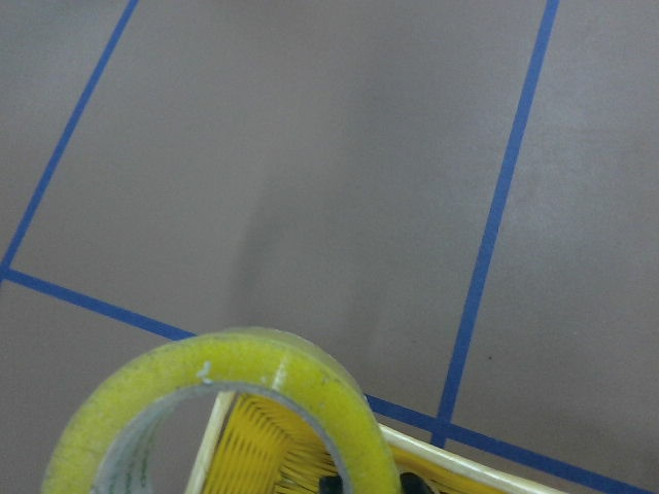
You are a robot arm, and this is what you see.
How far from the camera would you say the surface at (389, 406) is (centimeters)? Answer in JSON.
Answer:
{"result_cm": 34.4}
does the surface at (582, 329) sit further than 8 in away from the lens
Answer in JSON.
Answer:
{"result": true}
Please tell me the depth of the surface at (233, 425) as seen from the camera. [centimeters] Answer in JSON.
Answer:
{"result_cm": 28.5}
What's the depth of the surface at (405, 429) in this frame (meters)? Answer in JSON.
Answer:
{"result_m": 0.337}
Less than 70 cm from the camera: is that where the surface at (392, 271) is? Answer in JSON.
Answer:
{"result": true}
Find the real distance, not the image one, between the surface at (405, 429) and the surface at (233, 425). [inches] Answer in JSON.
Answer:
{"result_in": 4.9}
